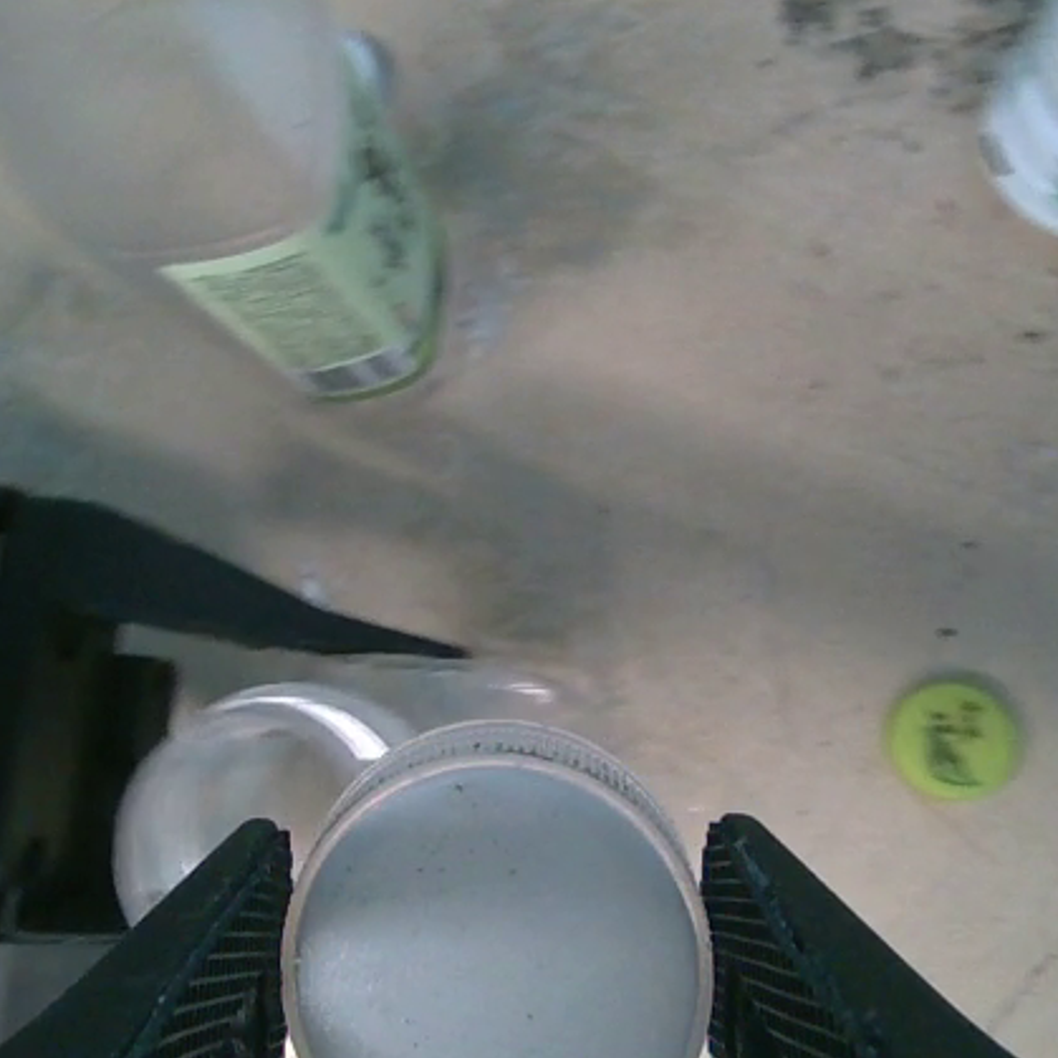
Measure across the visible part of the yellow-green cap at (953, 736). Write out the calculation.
Real size: about 3.2 cm
Opposite edges: (885, 736), (1021, 736)
Size in the image = 1021 - 885 = 136 px
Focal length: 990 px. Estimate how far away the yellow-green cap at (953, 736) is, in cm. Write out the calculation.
Depth = focal length * real size / size in the image = 990 * 3.2 / 136 = 23.3 cm
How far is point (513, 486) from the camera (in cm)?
29.3
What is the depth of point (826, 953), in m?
0.07
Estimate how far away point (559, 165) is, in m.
0.31
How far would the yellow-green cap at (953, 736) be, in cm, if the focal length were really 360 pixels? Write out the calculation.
Depth = focal length * real size / size in the image = 360 * 3.2 / 136 = 8.5 cm
